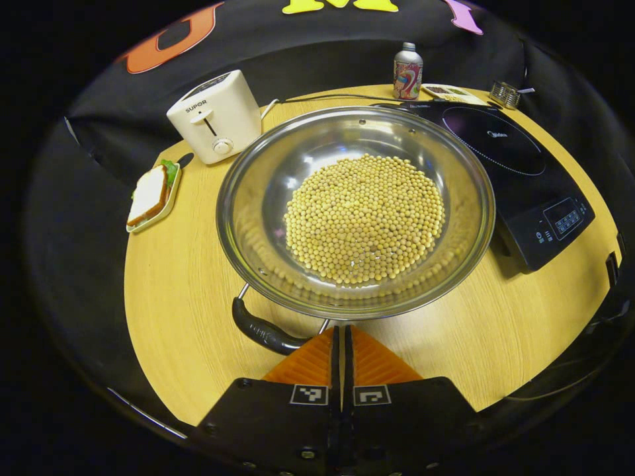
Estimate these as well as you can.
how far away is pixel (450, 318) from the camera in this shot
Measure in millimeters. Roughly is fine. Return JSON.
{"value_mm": 168}

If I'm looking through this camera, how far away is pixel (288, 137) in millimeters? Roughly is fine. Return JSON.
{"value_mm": 240}

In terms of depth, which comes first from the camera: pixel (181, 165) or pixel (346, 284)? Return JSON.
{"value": "pixel (346, 284)"}

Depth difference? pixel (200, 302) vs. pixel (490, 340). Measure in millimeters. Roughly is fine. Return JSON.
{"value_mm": 82}

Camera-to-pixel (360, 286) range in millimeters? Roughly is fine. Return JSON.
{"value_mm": 194}

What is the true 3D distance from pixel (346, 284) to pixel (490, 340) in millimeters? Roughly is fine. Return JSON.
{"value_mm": 176}

